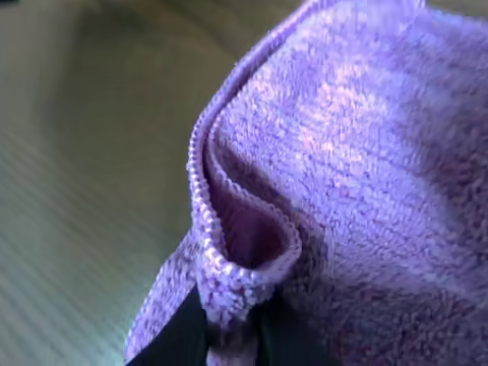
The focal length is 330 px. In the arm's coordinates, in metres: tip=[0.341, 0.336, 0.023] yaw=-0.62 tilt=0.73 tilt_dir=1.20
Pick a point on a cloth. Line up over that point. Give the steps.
Cloth: at (375, 163)
Going straight down, the gripper lands at: (233, 302)
Gap right in the image ≈ 0.049 m
Gap up in the image ≈ 0.048 m
Image right, in the arm's axes = (cos(yaw), sin(yaw)) = (cos(-0.62), sin(-0.62)) = (0.814, -0.581)
Image up, in the arm's axes = (-sin(yaw), cos(yaw)) = (0.581, 0.814)
Move = gap right × image right + gap up × image up = 0.049 × (0.814, -0.581) + 0.048 × (0.581, 0.814) = (0.068, 0.011) m
Target = tip + move = (0.341, 0.336) + (0.068, 0.011) = (0.409, 0.347) m
Distance to move = √(0.068² + 0.011²) = 0.069 m
Lined up before the move (within 0.02 m)? 0.069 ≥ 0.02, so no
